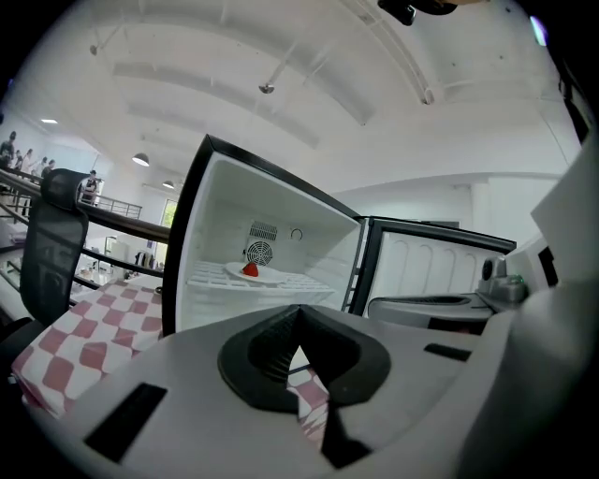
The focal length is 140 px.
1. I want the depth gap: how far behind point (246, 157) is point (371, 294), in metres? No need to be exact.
0.12
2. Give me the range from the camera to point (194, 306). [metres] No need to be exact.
0.32
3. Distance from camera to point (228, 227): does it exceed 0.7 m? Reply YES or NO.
NO
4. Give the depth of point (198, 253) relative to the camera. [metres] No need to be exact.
0.31
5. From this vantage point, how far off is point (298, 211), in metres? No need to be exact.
0.36
